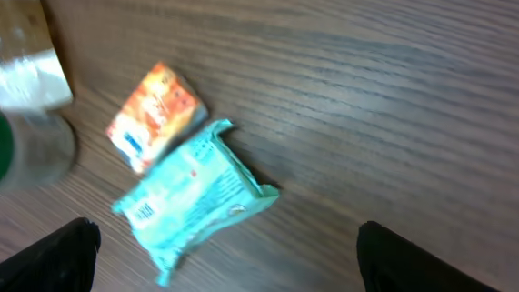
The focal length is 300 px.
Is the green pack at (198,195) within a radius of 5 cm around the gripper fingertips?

No.

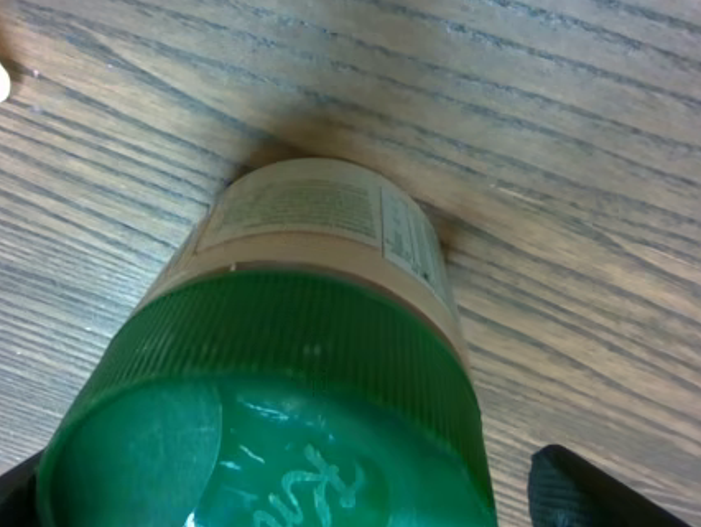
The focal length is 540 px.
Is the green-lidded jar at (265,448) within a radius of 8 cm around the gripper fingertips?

Yes.

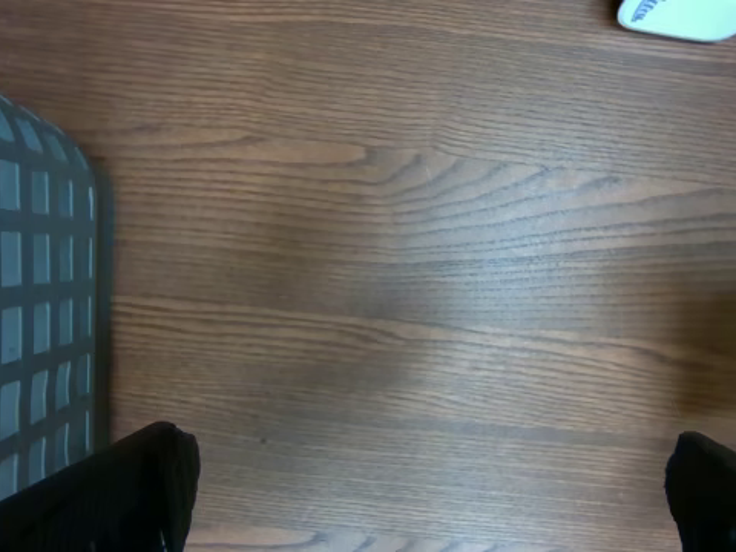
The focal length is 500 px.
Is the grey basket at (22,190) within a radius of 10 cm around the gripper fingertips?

No.

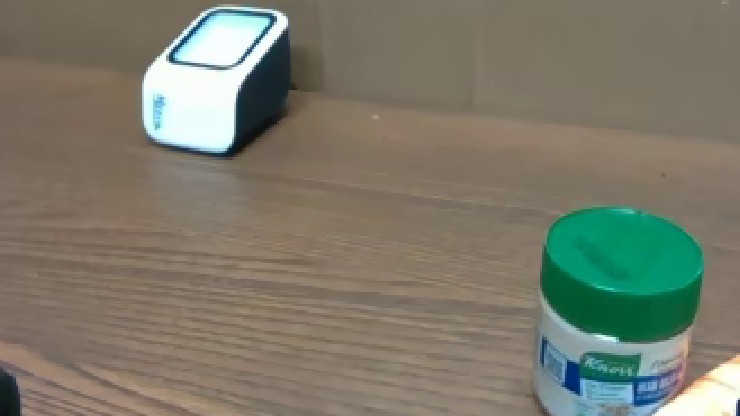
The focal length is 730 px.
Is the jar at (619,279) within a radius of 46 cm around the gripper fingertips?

Yes.

